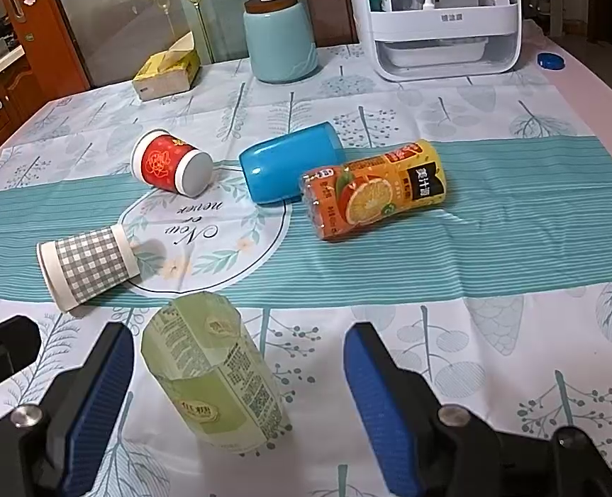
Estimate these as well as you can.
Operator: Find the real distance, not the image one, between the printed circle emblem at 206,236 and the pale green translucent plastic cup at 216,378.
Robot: 9.6in.
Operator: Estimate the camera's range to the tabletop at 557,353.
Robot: 11.1in.
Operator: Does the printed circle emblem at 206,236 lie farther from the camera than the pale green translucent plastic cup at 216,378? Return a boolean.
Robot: True
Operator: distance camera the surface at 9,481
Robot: 2.1in.
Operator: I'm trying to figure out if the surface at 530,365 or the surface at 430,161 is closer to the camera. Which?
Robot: The surface at 530,365.
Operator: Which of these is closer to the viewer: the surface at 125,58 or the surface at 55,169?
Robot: The surface at 55,169.
